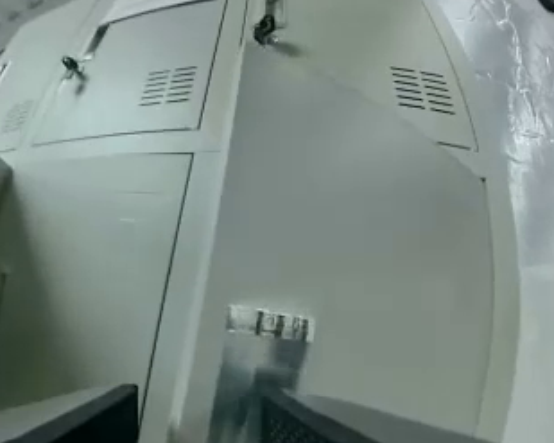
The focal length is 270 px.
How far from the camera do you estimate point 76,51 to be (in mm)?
348

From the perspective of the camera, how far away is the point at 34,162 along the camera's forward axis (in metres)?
0.269

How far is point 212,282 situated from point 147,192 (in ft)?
0.382

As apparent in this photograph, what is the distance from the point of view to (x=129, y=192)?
9.71 inches

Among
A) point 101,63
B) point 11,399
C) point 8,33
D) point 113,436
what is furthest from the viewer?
point 8,33

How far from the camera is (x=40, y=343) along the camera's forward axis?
18.6 cm

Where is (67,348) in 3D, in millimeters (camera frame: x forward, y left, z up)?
(187, 195, -121)

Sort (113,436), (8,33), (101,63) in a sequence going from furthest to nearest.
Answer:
1. (8,33)
2. (101,63)
3. (113,436)

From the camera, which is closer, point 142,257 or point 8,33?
point 142,257

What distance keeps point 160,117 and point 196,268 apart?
7.15 inches

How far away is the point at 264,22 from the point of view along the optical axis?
0.931 feet

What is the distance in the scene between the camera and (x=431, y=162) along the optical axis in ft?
0.836

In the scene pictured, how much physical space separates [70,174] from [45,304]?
0.156 m

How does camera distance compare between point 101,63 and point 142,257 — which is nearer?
point 142,257

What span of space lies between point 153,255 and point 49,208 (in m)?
0.159

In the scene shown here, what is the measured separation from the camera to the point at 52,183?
0.834ft

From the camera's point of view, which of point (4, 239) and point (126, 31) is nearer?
point (4, 239)

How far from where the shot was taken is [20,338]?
7.31 inches

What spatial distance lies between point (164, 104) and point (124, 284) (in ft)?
0.687

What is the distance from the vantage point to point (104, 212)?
23.9 centimetres

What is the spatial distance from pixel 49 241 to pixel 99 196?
3.14 inches

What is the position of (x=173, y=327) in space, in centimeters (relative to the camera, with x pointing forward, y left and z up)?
(20.1, 8.4, -8.8)

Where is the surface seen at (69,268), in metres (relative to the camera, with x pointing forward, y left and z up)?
(0.217, 0.208, -0.044)
